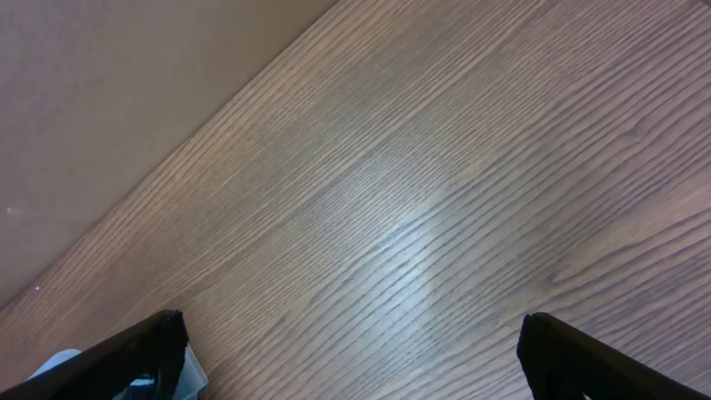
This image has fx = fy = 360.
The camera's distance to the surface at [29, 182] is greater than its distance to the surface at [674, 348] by 3 inches.
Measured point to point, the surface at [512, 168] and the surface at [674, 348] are 8 inches apart.
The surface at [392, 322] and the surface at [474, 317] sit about 3 inches from each other.
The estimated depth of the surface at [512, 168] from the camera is 14 inches.
